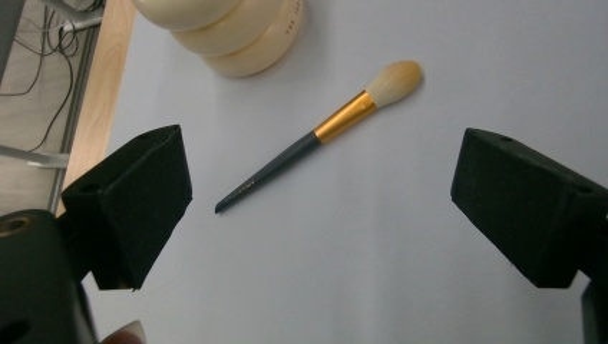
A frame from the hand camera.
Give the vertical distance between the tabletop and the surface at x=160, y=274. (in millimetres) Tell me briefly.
It's 0 millimeters up.

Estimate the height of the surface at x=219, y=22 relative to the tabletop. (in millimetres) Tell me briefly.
It's 66 millimeters up.

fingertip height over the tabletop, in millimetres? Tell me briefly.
The tips are 110 millimeters up.

